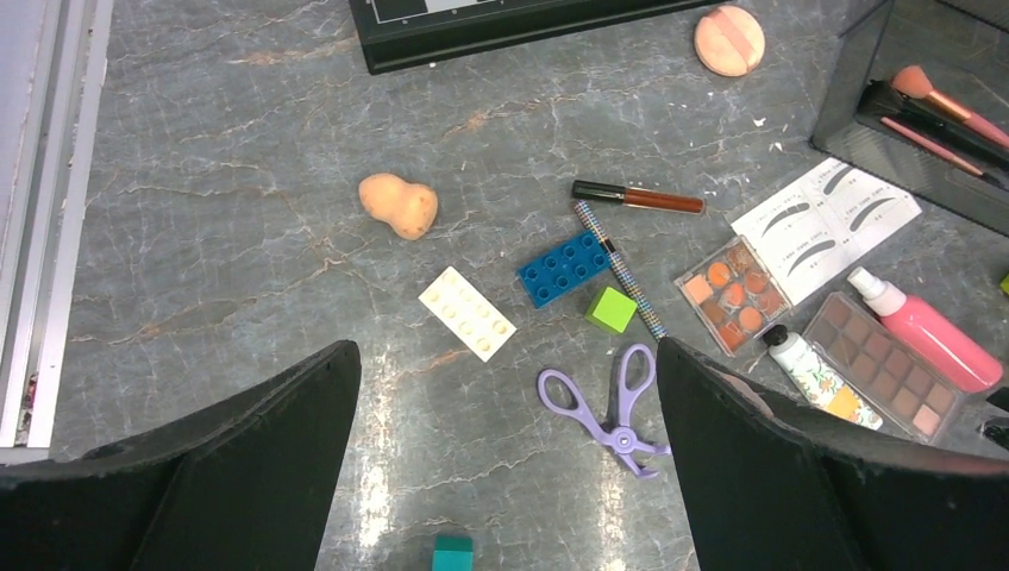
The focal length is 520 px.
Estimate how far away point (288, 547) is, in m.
0.100
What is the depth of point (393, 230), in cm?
37.1
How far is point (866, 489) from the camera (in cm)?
6.2
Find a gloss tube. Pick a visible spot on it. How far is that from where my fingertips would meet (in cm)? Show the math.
Where the fingertips would meet: pixel (505, 351), depth ~ 14.9 cm
Gloss tube: pixel (590, 190), depth ~ 38.0 cm
Forward = object depth - fingertip depth = 38.0 - 14.9 = 23.1 cm
Right of the fingertips ~ 6.0 cm
Down from the fingertips ~ -9.0 cm
Straight-line distance = sqrt(forward**2 + right**2 + down**2) = sqrt(23.1**2 + 6.0**2 + (-9.0)**2) = 25.5 cm
